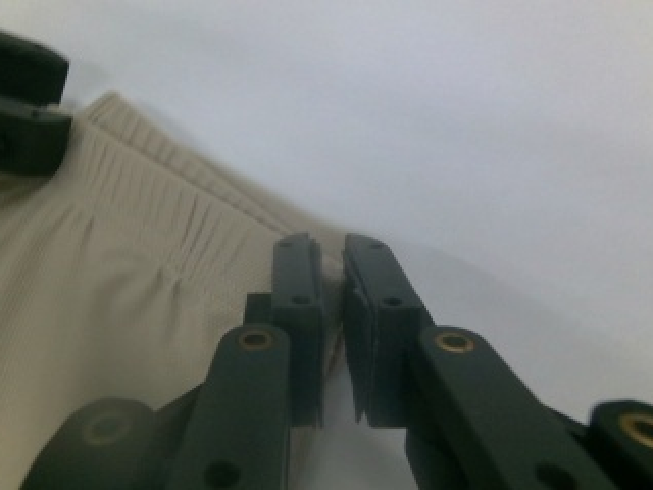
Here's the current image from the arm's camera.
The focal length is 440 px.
What distance separates pixel column 337, row 388 from the camera? It's 95 millimetres away.
Give me the difference in range between pixel column 72, row 70 and pixel column 19, row 194, the first being farther. Depth difference is 33 millimetres.
Does the camera see pixel column 460, row 462 from a shorter distance than pixel column 427, row 180? Yep
From this vantage point, how far off is pixel column 252, row 50? Estimated at 180 millimetres.
